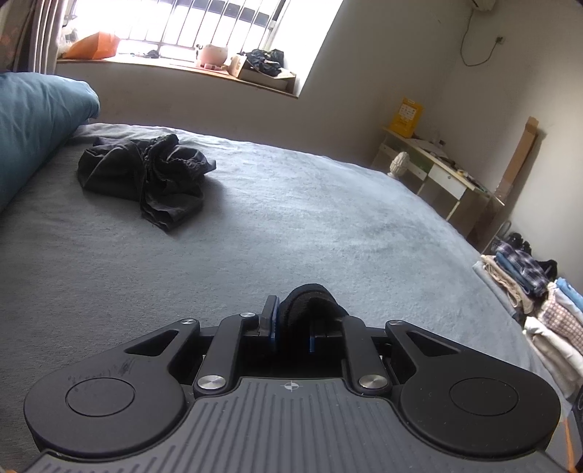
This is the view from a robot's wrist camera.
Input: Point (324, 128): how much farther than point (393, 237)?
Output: Roughly 96.6 cm
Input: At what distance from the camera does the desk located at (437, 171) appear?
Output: Roughly 147.3 cm
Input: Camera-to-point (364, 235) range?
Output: Roughly 59.3 cm
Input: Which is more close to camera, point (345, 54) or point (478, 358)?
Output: Point (478, 358)
